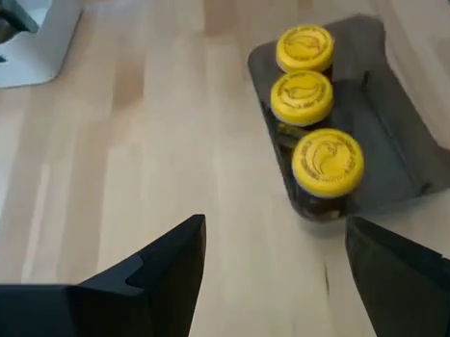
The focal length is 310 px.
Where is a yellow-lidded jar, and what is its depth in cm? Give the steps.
Location: (302, 91)
Endpoints: (271, 98), (332, 98)
Span in pixels = 332 − 271 = 61 px
Actual span ≈ 4.8 cm
Distance = focal length × actual span ÷ span in pixels = 310 × 4.8 ÷ 61 = 24.4 cm
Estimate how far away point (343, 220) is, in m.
0.31
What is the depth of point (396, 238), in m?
0.09
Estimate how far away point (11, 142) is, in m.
0.44
